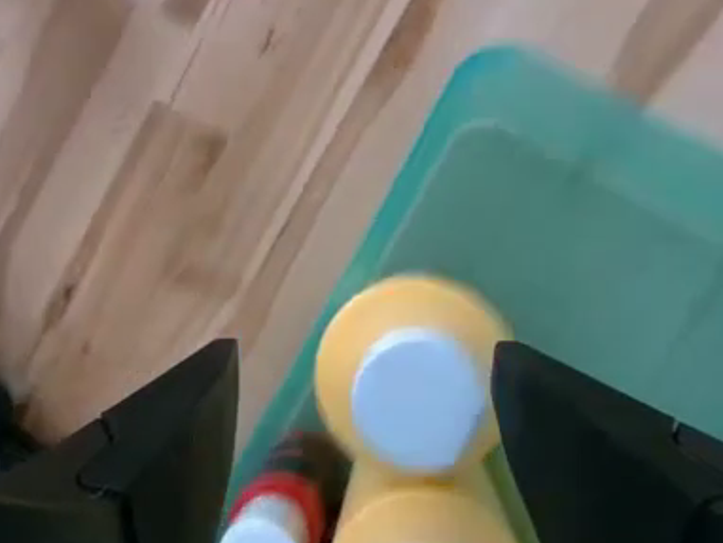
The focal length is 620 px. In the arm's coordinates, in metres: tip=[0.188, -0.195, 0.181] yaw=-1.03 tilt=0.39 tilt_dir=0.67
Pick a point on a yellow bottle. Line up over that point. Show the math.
Yellow bottle: pixel (413, 333)
Spot straight below the gripper: (357, 345)
Error right in the picture ≈ 0.013 m
Error up in the picture ≈ 0.004 m
Picture right, in the arm's axes = (cos(yaw), sin(yaw)) = (cos(-1.03), sin(-1.03)) = (0.515, -0.857)
Picture up, in the arm's axes = (-sin(yaw), cos(yaw)) = (0.857, 0.515)
Move = error right × picture right + error up × picture up = 0.013 × (0.515, -0.857) + 0.004 × (0.857, 0.515) = (0.010, -0.009) m
Target = tip + move = (0.188, -0.195) + (0.010, -0.009) = (0.198, -0.204) m
Length of the move = √(0.010² + (-0.009)²) = 0.013 m
Lined up before the move (within 0.02 m)? 0.013 < 0.02, so yes
